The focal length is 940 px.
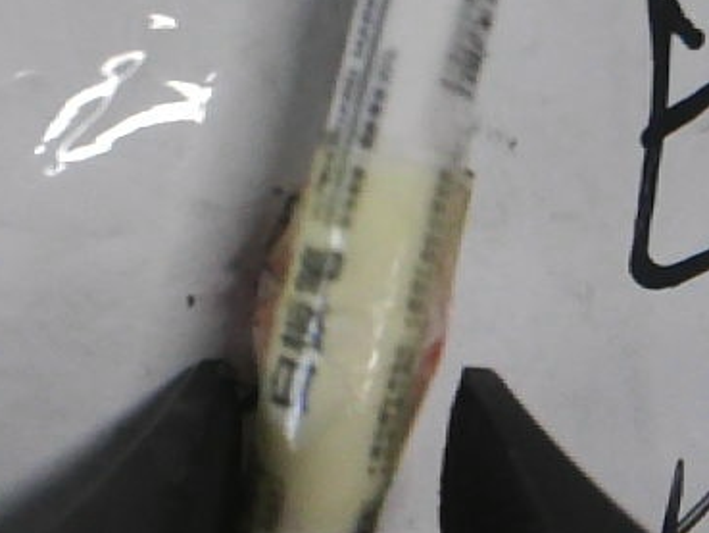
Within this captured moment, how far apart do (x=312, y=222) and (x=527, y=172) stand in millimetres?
54

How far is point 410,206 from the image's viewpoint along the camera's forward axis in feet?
0.328

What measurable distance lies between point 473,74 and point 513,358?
0.065 metres

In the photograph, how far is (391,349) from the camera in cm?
10.1

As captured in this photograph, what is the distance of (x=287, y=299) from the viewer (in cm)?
10.5

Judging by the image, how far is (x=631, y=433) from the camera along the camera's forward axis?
0.172 meters

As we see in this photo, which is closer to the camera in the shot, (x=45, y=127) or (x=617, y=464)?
(x=45, y=127)

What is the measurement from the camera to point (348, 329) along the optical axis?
0.330 feet

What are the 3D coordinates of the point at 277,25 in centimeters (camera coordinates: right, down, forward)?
(-1.0, -3.1, 12.0)

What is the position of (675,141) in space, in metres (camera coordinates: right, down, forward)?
(0.054, -0.021, 0.160)

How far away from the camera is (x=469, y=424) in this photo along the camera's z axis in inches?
3.91

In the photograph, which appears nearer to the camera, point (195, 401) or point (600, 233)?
point (195, 401)

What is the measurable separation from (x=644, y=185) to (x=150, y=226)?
0.281ft

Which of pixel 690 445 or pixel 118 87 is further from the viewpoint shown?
pixel 690 445

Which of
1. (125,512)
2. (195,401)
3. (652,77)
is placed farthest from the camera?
(652,77)

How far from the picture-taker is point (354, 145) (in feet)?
0.331

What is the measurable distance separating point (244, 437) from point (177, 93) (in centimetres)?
4.2

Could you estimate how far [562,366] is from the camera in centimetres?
16.0

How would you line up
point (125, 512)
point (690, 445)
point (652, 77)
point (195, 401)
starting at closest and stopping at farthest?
point (125, 512)
point (195, 401)
point (652, 77)
point (690, 445)

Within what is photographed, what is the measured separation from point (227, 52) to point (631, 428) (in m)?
0.101

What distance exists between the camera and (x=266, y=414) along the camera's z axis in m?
0.105

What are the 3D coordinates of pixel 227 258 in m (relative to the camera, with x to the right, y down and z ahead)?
(-0.017, -0.001, 0.124)
